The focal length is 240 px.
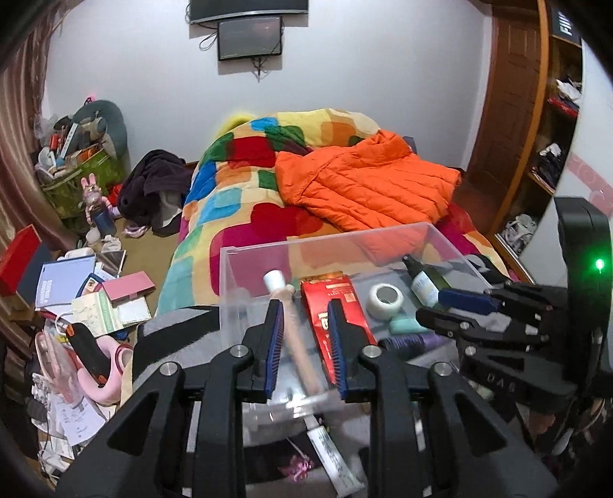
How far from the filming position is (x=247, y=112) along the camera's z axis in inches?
54.50

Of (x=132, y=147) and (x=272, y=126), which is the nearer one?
(x=272, y=126)

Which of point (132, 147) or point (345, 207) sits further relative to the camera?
point (132, 147)

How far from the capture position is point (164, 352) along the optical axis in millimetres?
203

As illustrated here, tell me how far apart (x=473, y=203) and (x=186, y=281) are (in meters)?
2.25

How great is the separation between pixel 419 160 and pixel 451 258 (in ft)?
1.61

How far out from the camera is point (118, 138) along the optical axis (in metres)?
1.06

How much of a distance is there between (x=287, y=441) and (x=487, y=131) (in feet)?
8.38

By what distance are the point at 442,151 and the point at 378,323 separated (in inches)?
90.84

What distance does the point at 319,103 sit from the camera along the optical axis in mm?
1441

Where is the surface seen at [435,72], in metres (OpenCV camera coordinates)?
(1.060, -1.436, 1.318)

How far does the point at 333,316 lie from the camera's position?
0.338ft

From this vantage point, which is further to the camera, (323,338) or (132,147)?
(132,147)

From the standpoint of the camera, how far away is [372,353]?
7.2cm

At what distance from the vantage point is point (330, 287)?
0.25 m

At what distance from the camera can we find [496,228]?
1182 mm

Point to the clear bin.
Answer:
(326, 245)

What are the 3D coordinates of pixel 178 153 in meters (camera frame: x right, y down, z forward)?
(-0.933, -0.681, 1.427)
